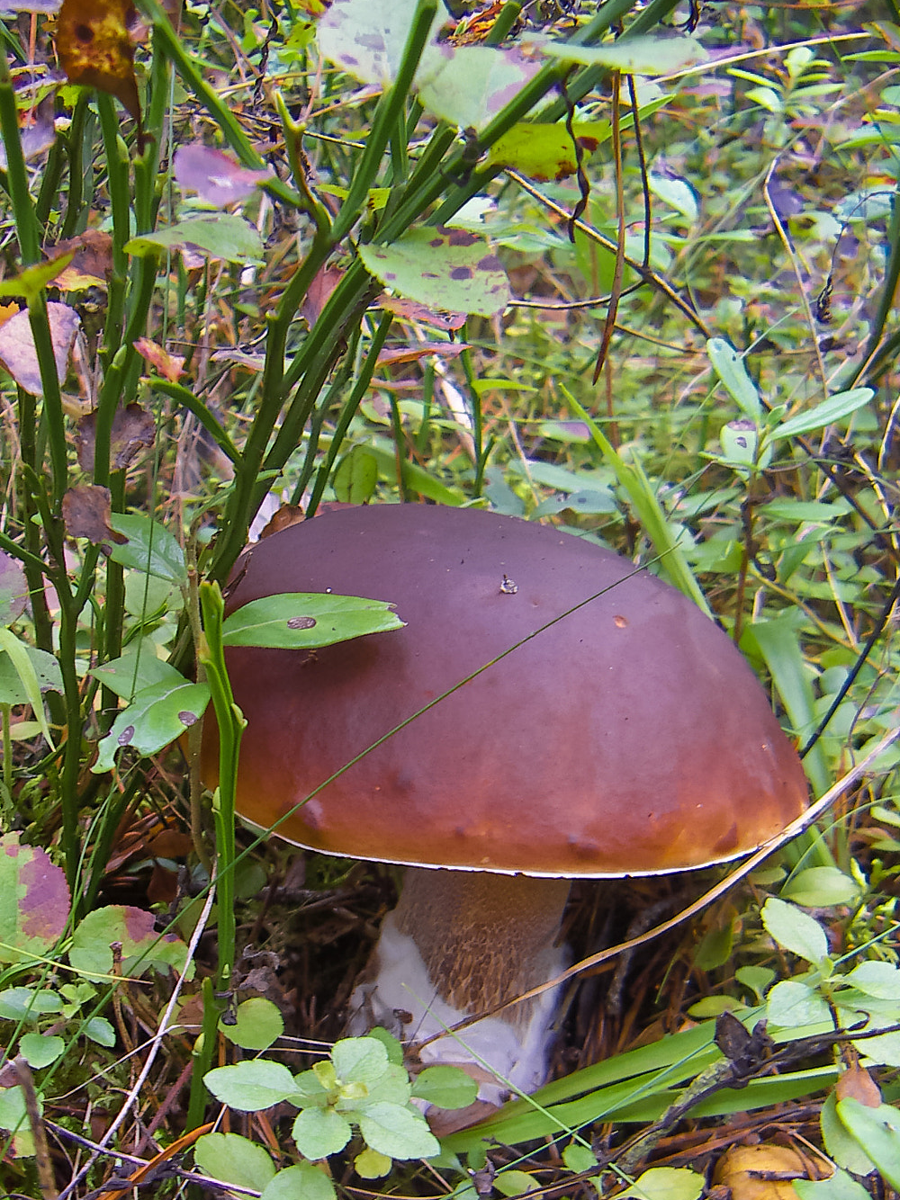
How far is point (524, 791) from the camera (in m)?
0.220
